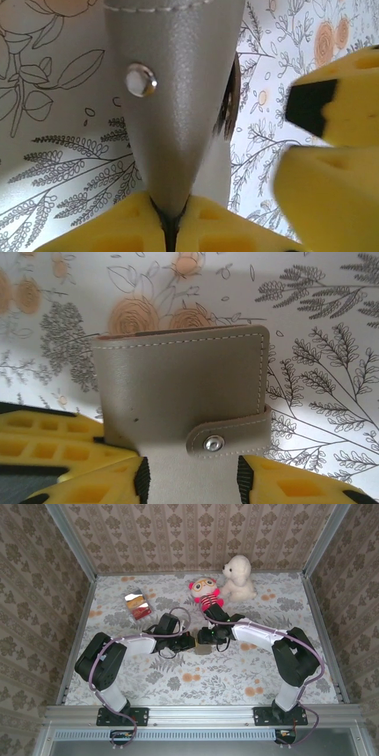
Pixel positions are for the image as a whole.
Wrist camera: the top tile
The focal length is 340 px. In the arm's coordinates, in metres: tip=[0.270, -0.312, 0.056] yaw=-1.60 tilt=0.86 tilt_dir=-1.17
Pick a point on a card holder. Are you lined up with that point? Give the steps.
Card holder: at (179, 71)
Going straight down, the gripper lands at: (87, 176)
Gap right in the image ≈ -0.016 m (measured in the arm's xy plane; from this camera angle, the point appears right of the landing spot)
Gap up in the image ≈ 0.042 m
Image right, in the arm's axes = (cos(yaw), sin(yaw)) = (cos(-1.60), sin(-1.60)) = (-0.029, -1.000)
Image up, in the arm's axes = (-sin(yaw), cos(yaw)) = (1.000, -0.029)
Move = gap right · image right + gap up · image up = -0.016 · (-0.029, -1.000) + 0.042 · (1.000, -0.029) = (0.042, 0.015) m
Target = tip + move = (0.270, -0.312) + (0.042, 0.015) = (0.312, -0.297) m
Length of the move = √(0.042² + 0.015²) = 0.045 m
Lined up (within 0.02 m)? 0.045 ≥ 0.02, so no
